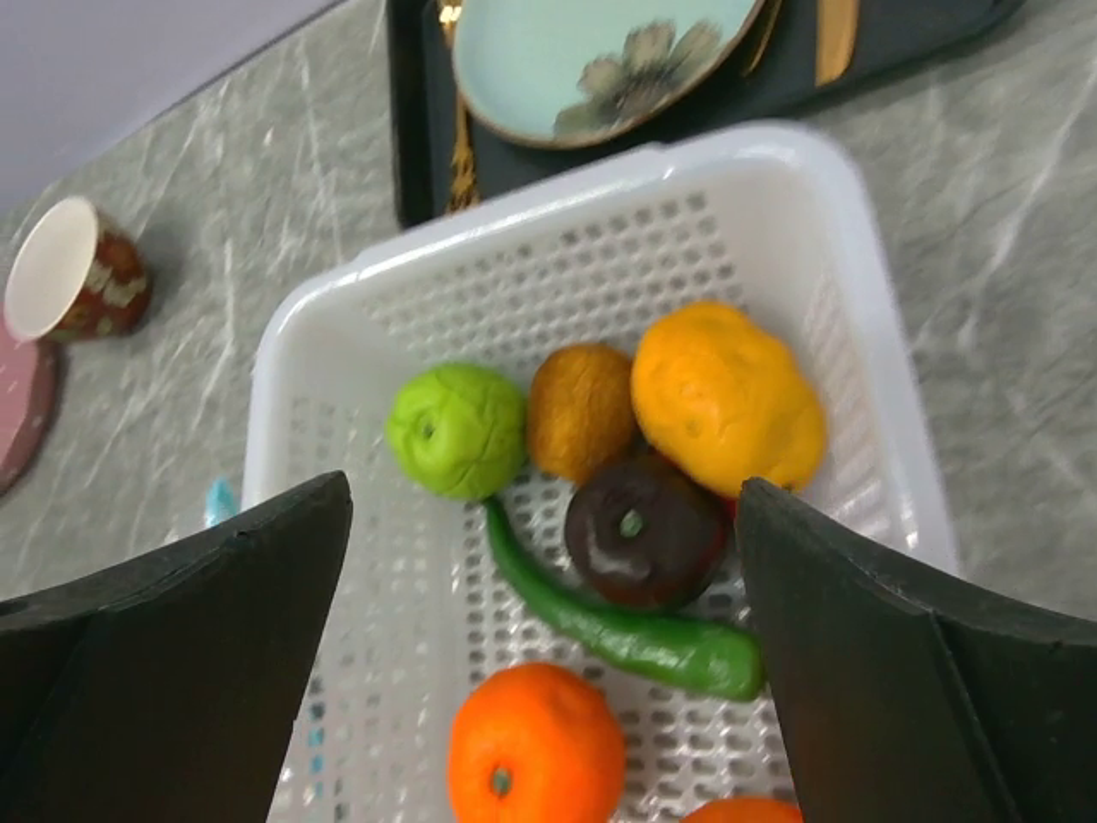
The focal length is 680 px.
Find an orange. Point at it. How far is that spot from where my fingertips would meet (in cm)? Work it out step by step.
Where the fingertips would meet: pixel (537, 491), depth: about 14.9 cm
Orange: pixel (535, 741), depth: about 25.7 cm
Ahead = object depth - fingertip depth = 25.7 - 14.9 = 10.8 cm
Right of the fingertips: about -0.5 cm
Down from the fingertips: about 10.9 cm
Straight-line distance = sqrt(ahead^2 + right^2 + down^2) = sqrt(10.8^2 + (-0.5)^2 + 10.9^2) = 15.4 cm
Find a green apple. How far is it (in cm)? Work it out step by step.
Position in the image: (455, 429)
Edge pixels: (386, 431), (523, 431)
Apparent size = 523 - 386 = 137 px
Real size: about 6.4 cm
Depth = focal length * real size / apparent size = 680 * 6.4 / 137 = 31.8 cm
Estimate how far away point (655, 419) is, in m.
0.266
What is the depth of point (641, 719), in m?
0.295
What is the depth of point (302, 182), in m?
0.500
